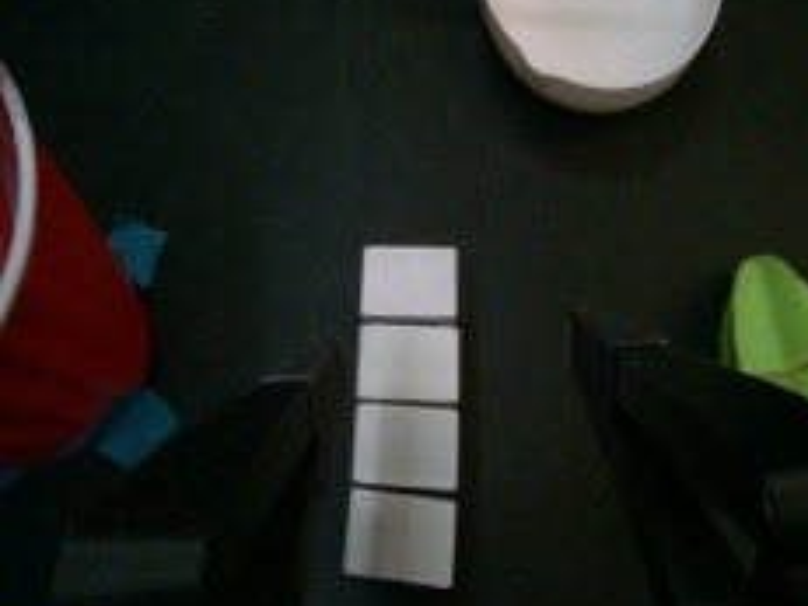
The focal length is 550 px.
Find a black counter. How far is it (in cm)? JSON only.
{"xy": [246, 19], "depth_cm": 27.3}
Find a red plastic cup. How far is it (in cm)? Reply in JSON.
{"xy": [50, 299], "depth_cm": 15.5}
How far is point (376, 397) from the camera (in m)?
0.200
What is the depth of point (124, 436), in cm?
21.8
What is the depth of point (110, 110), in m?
0.256
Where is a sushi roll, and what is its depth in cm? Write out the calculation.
Pixel: (407, 411)
Edge pixels: (353, 444), (454, 450)
Size in pixels = √((454 − 353)² + (450 − 444)²) = 101 px
Physical size ≈ 3.6 cm
Distance from the camera = focal length × physical size / size in pixels = 550 × 3.6 / 101 = 19.6 cm
